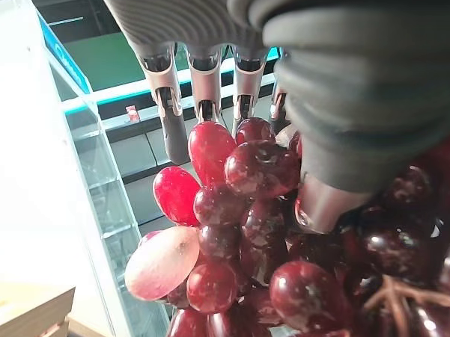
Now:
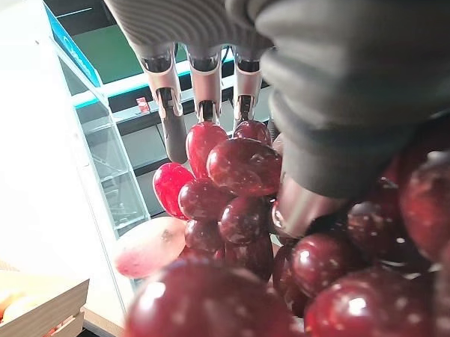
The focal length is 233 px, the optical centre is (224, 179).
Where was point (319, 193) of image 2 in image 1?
moved
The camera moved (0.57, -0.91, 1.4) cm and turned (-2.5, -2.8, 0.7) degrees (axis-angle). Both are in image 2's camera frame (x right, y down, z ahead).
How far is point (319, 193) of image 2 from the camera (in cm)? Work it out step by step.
Match in image 1: it moved, so can't triangulate
Depth ~ 7.2 cm
